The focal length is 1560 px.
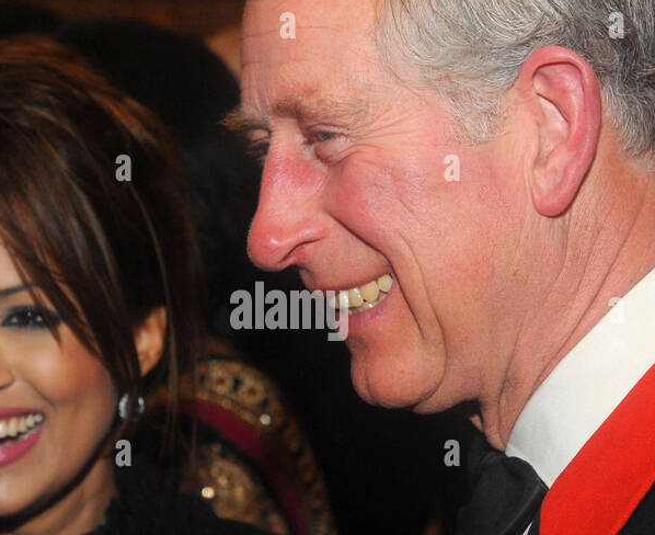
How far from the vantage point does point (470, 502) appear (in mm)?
1453

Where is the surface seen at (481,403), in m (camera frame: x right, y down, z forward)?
(0.15, 0.13, 1.49)

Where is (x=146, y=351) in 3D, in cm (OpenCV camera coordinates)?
(-24, 11, 207)

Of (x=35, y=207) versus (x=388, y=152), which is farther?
(x=35, y=207)

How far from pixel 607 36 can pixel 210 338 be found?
1104 millimetres

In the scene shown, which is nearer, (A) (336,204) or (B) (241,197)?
(A) (336,204)

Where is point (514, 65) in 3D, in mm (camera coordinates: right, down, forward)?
(159, -172, 1352)

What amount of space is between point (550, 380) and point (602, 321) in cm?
7

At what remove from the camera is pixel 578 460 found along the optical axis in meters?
1.34

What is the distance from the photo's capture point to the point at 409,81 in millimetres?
1366

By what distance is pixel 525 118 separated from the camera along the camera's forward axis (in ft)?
4.42

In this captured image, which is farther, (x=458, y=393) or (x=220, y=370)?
(x=220, y=370)

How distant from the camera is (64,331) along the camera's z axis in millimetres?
1937

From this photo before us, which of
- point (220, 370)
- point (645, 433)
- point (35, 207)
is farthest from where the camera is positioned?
point (220, 370)

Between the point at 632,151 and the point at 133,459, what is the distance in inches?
37.1

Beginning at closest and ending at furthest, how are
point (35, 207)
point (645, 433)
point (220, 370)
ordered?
point (645, 433)
point (35, 207)
point (220, 370)

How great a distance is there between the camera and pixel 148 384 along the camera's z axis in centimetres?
212

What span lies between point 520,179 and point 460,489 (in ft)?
4.38

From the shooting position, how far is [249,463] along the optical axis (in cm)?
227

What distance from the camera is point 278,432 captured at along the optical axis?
7.54 ft

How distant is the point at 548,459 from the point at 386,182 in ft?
0.94

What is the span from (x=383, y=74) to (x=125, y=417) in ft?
2.67

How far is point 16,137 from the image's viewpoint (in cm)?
195
